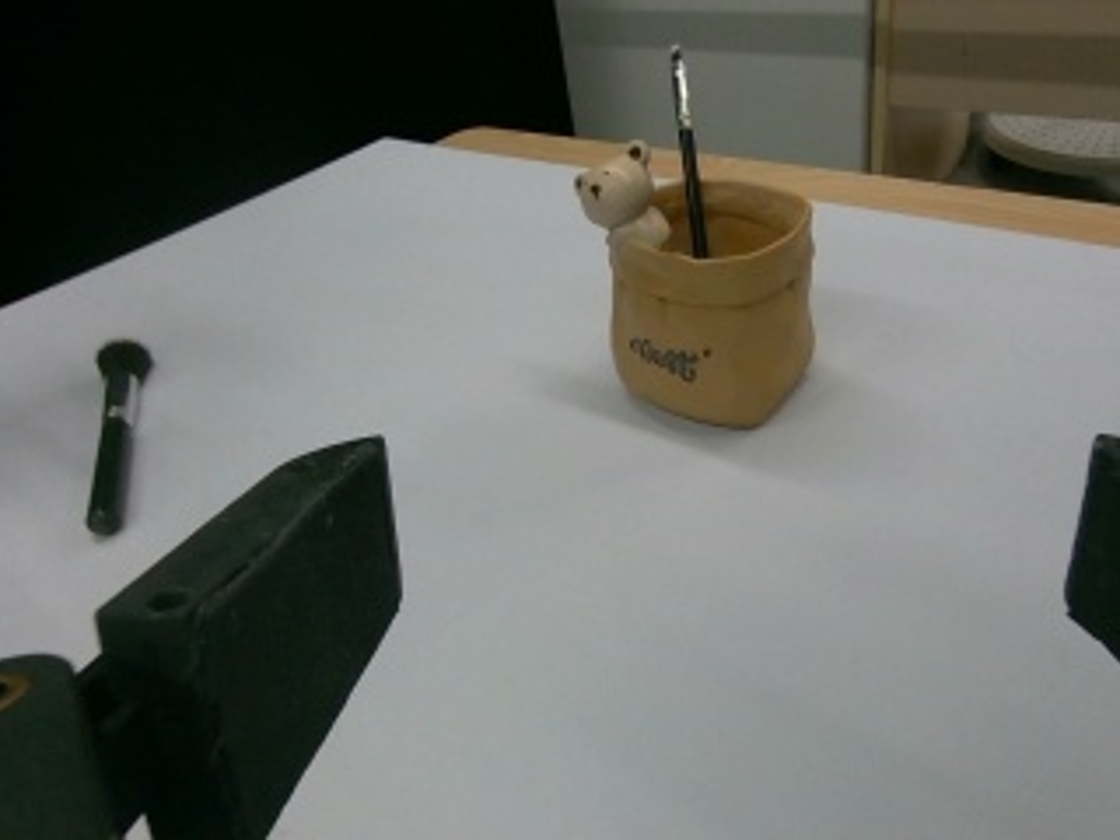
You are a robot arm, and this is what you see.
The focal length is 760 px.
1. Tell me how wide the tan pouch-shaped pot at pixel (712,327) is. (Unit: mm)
74 millimetres
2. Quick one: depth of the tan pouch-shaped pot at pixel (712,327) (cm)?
28 centimetres
